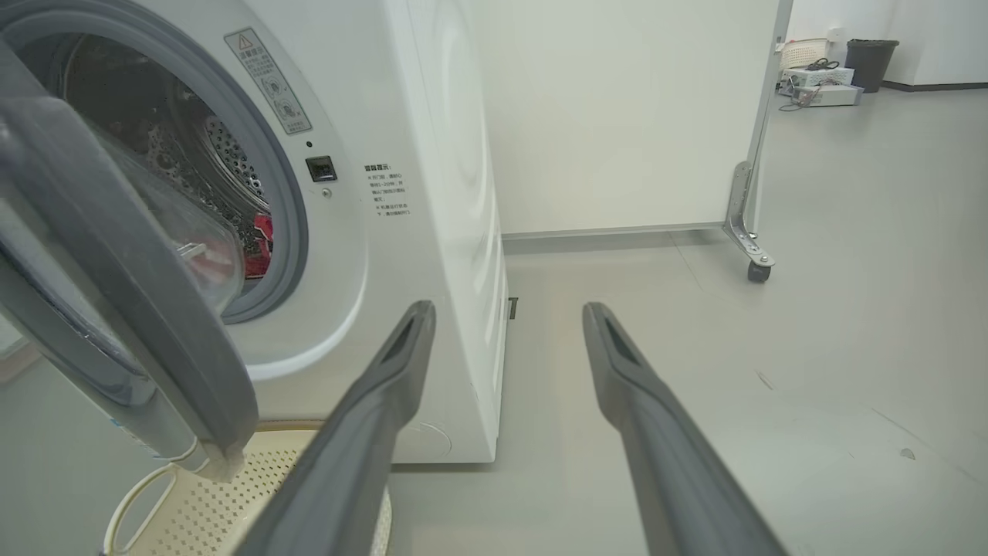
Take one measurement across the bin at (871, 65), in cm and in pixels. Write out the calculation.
Actual size ≈ 26.0 cm
Opposite edges: (845, 62), (887, 67)
Size in pixels = √((887 - 845)² + (67 - 62)²) = 42 px
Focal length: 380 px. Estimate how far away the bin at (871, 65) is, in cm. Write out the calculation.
Distance = focal length × actual size / size in pixels = 380 × 26.0 / 42 = 235.2 cm
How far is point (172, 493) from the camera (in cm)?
45.7
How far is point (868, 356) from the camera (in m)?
0.64
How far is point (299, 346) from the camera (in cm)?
44.4
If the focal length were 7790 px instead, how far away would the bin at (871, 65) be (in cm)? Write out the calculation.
Distance = focal length × actual size / size in pixels = 7790 × 26.0 / 42 = 4822.4 cm
